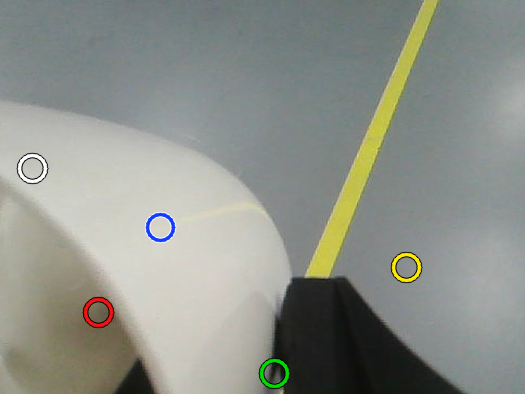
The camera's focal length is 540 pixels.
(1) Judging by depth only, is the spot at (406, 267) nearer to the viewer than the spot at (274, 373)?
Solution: nope
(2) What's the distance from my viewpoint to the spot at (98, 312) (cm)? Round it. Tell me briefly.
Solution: The z-distance from the camera to the spot at (98, 312) is 16 cm.
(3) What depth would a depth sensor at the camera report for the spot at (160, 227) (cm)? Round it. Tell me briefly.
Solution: Relative to the camera, the spot at (160, 227) sits at a depth of 10 cm.
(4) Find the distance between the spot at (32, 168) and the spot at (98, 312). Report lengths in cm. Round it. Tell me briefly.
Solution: The spot at (98, 312) lies at a distance from the spot at (32, 168) of about 9 cm.
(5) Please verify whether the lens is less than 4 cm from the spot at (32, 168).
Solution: nope
